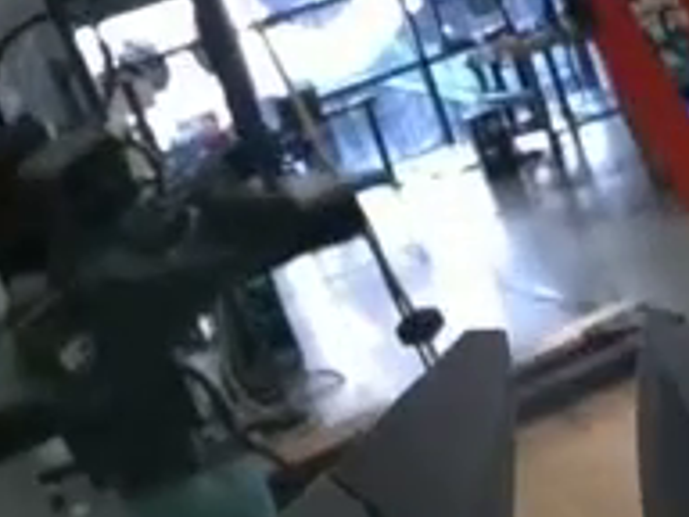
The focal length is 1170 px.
is point column 209, row 278 closer than 4 ft to the camera
Return a boolean. true
Is it point column 514, row 235 or point column 658, row 138 that's closer to the camera? point column 658, row 138
From where the camera sits, does point column 421, row 8 lie nearer than point column 615, row 41? Return a boolean. false
How far does the camera sit from point column 529, row 12? (in feet) 17.5 ft
From where this photo was taken, how far away is point column 561, row 152? (in feet) 17.6 ft
